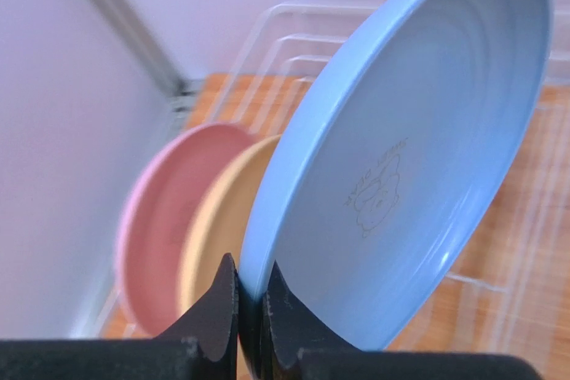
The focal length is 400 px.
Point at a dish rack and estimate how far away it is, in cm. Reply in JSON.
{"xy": [488, 312], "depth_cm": 35.2}
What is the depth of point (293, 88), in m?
0.528
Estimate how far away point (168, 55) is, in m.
0.574
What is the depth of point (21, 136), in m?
0.438
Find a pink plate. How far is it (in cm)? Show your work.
Position in the image: (185, 167)
Opposite edges: (128, 315), (211, 124)
Span in pixels = sqrt((211 - 128)^2 + (315 - 124)^2) = 208 px
True span: about 15.2 cm
Distance = focal length * true span / span in pixels = 400 * 15.2 / 208 = 29.2 cm
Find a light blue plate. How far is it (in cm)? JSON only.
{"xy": [393, 158], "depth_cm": 17.7}
